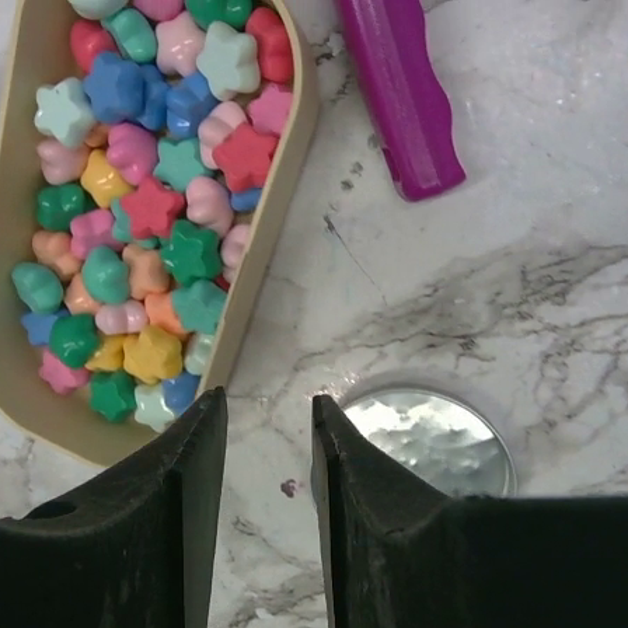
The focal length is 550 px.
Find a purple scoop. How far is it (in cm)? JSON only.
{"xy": [407, 101], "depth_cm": 17.6}
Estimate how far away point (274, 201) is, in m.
0.19
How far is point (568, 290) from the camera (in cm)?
20.5
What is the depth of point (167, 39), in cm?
19.3
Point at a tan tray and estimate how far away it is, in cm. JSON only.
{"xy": [6, 365], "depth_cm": 23.8}
